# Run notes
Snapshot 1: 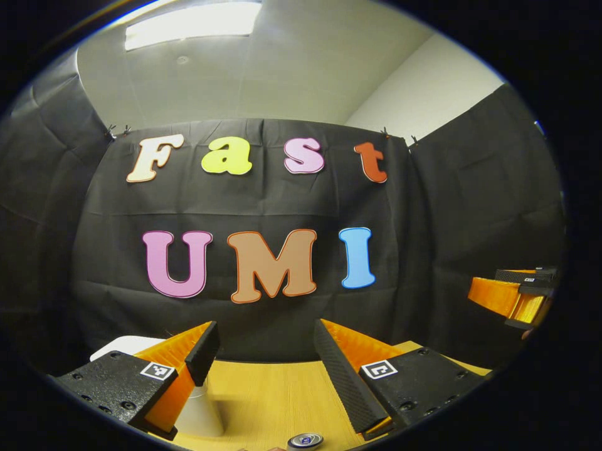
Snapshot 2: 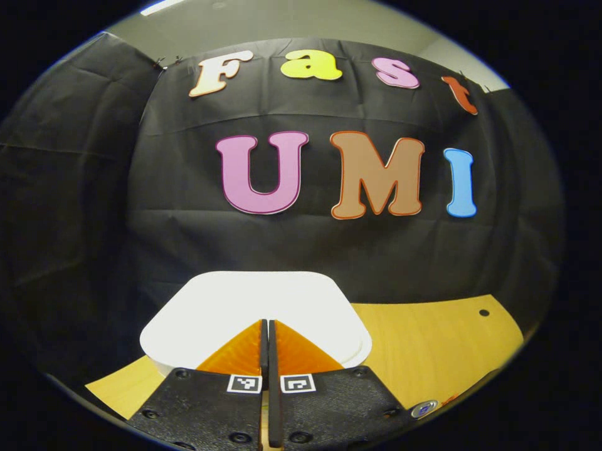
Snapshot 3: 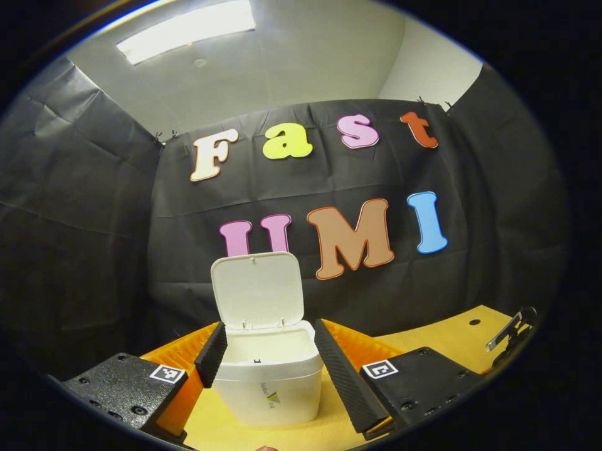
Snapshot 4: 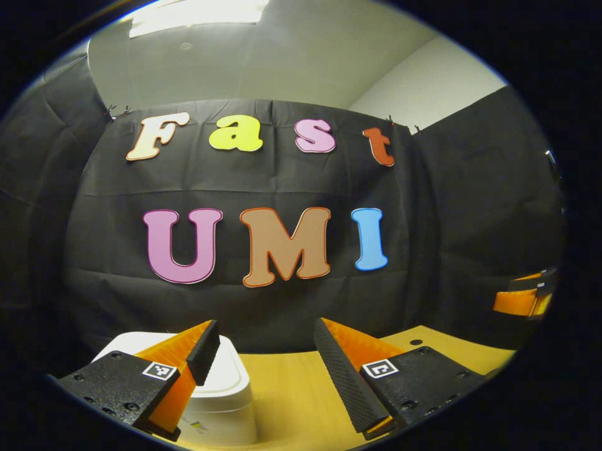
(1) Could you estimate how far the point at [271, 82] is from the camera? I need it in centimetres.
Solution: ~150.3 centimeters.
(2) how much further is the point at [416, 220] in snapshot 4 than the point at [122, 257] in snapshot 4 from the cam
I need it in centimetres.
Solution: ~31.8 centimeters.
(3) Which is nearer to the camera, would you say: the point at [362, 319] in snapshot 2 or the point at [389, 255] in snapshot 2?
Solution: The point at [362, 319] in snapshot 2.
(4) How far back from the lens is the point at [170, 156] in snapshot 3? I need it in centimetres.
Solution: ~91.0 centimeters.
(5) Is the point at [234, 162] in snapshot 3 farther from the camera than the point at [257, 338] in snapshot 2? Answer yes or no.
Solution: Yes.
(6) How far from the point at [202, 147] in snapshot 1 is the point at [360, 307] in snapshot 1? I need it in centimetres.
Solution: ~110.1 centimeters.
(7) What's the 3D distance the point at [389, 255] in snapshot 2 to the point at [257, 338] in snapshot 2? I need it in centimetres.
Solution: ~64.1 centimeters.
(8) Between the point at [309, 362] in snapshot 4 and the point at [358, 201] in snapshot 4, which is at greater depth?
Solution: The point at [358, 201] in snapshot 4.
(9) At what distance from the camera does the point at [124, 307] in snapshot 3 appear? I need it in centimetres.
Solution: ~49.5 centimeters.
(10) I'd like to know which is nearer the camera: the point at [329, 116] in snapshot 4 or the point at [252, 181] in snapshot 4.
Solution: The point at [252, 181] in snapshot 4.
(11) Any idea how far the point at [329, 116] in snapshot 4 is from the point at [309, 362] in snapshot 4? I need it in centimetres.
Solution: ~123.3 centimeters.
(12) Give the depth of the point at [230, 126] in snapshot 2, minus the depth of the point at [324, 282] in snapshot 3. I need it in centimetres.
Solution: -17.1 centimeters.
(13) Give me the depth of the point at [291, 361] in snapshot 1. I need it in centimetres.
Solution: ~66.4 centimeters.
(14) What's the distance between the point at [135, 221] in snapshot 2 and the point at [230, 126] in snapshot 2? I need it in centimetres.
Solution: ~59.4 centimeters.
